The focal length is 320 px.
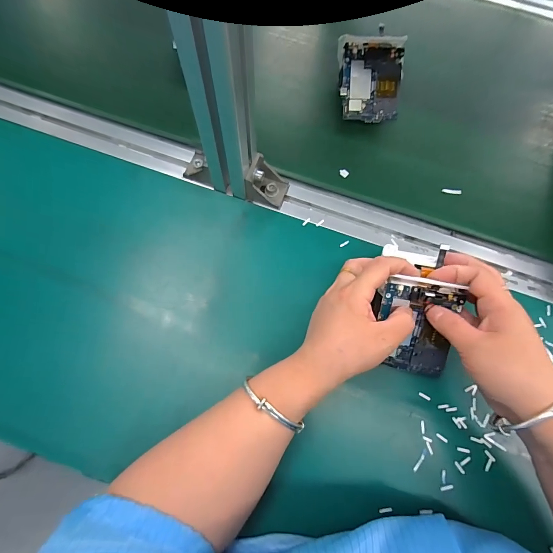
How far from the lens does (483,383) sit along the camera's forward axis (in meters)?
0.24

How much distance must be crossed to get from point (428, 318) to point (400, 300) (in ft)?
0.10

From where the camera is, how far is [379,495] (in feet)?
0.95

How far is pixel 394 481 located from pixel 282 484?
102 mm

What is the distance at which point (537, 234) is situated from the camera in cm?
41.7

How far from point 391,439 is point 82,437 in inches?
18.11

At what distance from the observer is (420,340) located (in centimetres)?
30.2

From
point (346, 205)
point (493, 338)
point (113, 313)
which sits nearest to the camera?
point (493, 338)

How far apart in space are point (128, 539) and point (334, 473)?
17.4cm

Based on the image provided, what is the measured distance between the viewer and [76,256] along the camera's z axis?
19.23 inches

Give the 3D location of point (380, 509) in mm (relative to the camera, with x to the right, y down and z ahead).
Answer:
(92, 207, 287)

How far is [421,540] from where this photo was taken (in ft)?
0.68

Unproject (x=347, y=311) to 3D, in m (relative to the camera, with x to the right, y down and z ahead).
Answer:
(0.058, 0.028, 0.265)

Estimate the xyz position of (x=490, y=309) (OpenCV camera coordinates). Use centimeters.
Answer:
(16.9, 2.6, 25.6)

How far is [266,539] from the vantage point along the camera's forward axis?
27.4 cm

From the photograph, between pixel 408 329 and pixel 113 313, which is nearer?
pixel 408 329

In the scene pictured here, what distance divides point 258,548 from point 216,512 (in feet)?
0.24

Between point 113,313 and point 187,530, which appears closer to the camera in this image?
point 187,530

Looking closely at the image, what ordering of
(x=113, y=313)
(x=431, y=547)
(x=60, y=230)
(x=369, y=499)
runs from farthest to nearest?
1. (x=113, y=313)
2. (x=60, y=230)
3. (x=369, y=499)
4. (x=431, y=547)

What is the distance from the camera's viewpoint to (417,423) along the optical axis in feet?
1.01

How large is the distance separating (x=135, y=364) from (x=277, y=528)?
0.40 m

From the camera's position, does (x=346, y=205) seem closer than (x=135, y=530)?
No

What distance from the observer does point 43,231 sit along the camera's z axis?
44.1cm
